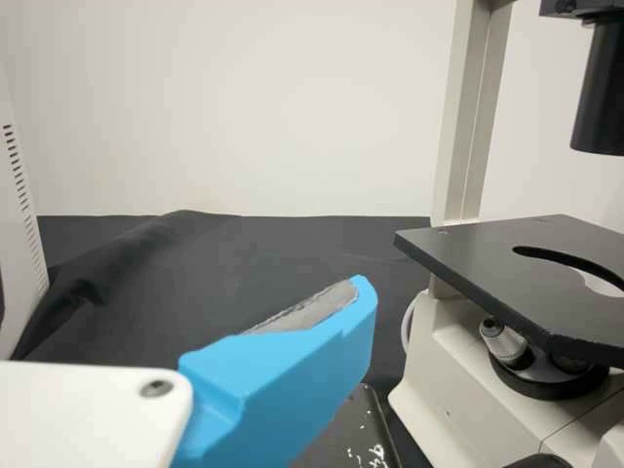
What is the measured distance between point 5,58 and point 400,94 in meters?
0.85

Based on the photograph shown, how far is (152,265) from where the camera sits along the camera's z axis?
2.517 feet

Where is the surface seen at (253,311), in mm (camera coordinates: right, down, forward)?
(-86, 116, 623)

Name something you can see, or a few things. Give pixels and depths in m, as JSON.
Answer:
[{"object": "dark condenser", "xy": [600, 88], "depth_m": 0.248}, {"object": "microscope stage", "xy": [487, 264], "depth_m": 0.300}, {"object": "objective", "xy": [502, 341], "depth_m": 0.289}]

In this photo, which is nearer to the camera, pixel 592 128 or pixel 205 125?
pixel 592 128

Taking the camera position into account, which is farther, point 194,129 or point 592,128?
point 194,129

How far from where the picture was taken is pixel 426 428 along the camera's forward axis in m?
0.39

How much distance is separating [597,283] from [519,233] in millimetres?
82

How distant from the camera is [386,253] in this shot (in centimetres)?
83.4

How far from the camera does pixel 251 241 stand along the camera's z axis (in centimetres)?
89.3

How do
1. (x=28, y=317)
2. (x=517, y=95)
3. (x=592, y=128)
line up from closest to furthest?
(x=592, y=128) → (x=28, y=317) → (x=517, y=95)

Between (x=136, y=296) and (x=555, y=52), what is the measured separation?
0.91 m

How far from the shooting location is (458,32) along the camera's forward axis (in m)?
0.37

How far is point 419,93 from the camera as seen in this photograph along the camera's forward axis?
0.93 m

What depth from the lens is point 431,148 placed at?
966 millimetres

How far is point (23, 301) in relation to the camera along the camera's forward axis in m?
0.54

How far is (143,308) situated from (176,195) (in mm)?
444

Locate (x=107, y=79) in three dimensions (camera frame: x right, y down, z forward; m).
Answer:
(-0.443, -0.332, 0.929)
